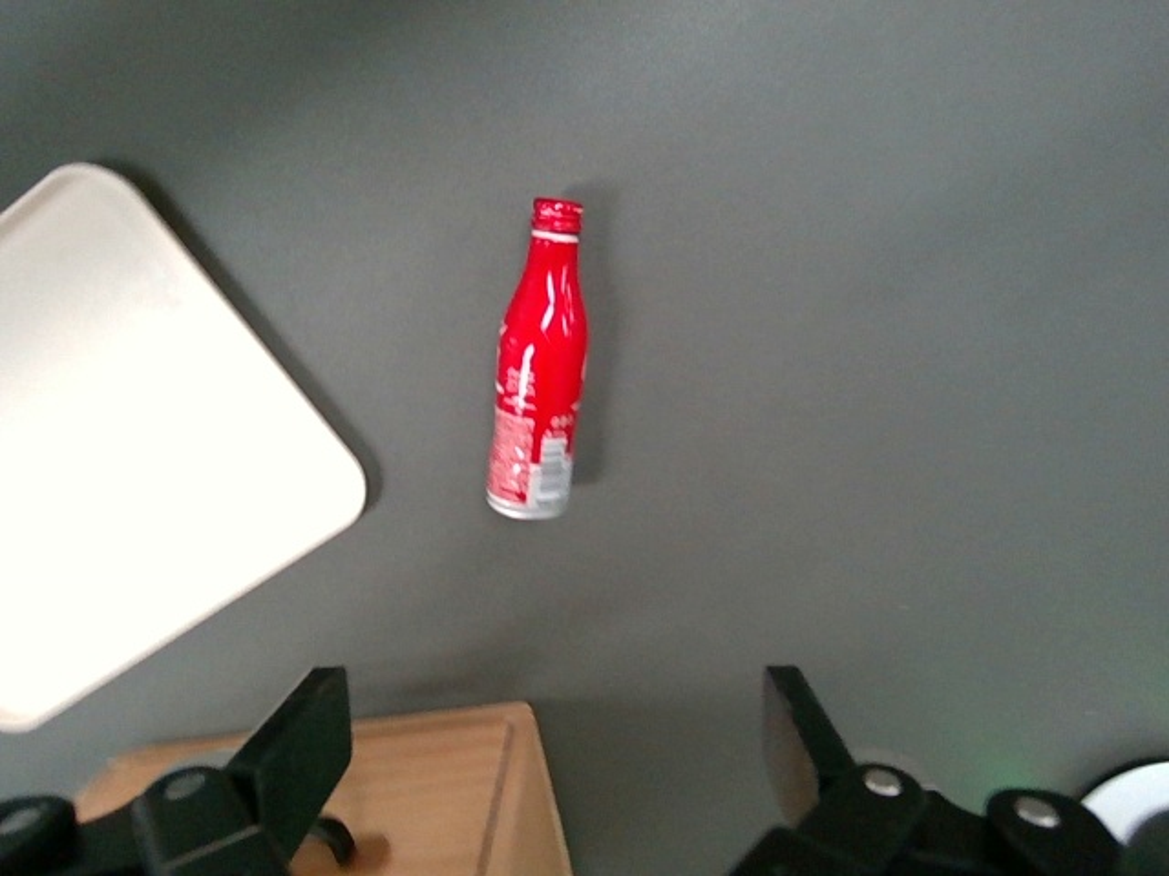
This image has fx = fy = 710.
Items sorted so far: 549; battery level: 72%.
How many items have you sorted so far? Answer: I have sorted 549 items so far.
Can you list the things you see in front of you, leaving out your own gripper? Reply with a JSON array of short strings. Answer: ["bottle", "white rounded-corner tray or board", "wooden box or board", "partly visible white round object"]
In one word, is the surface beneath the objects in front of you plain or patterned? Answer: Plain
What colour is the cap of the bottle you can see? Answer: Bright red
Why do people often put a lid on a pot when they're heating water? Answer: A lid traps heat and steam, so the water comes to the boil faster.
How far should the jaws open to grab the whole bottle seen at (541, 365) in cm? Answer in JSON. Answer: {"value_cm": 5.1}
